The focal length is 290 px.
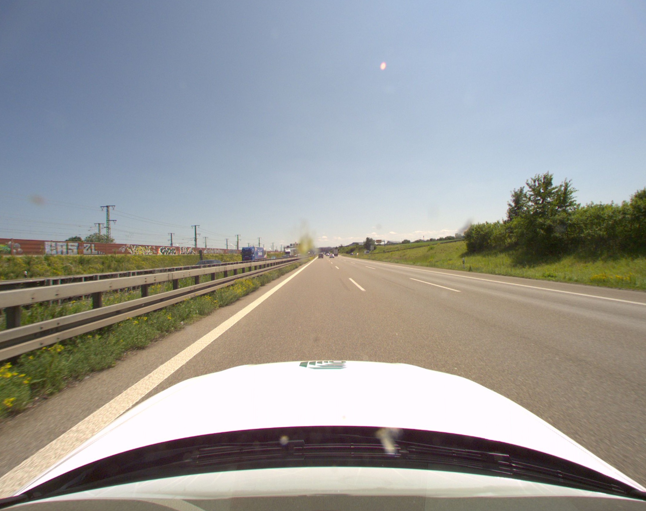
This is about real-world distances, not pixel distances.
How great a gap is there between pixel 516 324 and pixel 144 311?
753 centimetres

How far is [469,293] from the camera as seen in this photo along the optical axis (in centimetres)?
1059

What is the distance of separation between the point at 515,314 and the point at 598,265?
19.9 meters

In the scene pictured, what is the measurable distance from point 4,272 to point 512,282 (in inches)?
1772

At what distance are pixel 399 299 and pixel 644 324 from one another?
211 inches

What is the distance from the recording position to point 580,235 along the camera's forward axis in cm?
2390

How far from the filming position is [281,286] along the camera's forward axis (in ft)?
45.2

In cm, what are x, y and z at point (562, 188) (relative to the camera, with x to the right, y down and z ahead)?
(2317, -643, 2790)

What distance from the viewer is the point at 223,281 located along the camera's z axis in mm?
10293

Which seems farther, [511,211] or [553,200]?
[511,211]

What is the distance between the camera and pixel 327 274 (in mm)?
21481

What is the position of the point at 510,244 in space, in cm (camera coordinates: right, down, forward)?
(2240, -132, 3447)

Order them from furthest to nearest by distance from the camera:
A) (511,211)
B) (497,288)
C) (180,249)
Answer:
(180,249) > (511,211) > (497,288)

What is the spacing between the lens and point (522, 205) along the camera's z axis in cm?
3467

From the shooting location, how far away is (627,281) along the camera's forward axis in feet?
42.5

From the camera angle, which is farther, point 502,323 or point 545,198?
point 545,198

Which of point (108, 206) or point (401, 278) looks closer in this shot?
point (401, 278)

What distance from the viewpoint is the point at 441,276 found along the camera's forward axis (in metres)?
18.3

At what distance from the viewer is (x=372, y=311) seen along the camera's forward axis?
7599 millimetres

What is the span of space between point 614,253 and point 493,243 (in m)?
20.2

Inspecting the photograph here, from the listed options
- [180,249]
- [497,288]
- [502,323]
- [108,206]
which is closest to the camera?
[502,323]

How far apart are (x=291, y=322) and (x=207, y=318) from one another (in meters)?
2.12

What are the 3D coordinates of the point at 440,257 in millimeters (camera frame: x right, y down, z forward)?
(19257, 348, 47273)
